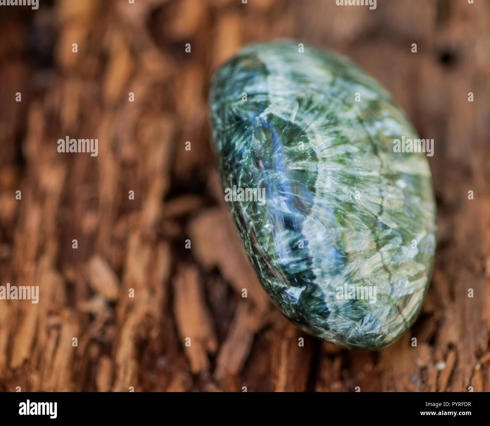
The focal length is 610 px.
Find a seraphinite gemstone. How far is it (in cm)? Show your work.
Pixel: (324, 190)
Opposite edges: (263, 45), (388, 342)
Apparent span = √((388 − 263)² + (342 − 45)²) = 322 px
True span ≈ 2.9 cm
Depth = focal length × true span ÷ apparent span = 610 × 2.9 ÷ 322 = 5.5 cm
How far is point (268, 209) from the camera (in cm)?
5.4
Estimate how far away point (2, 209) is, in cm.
7.1
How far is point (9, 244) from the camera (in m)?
0.069
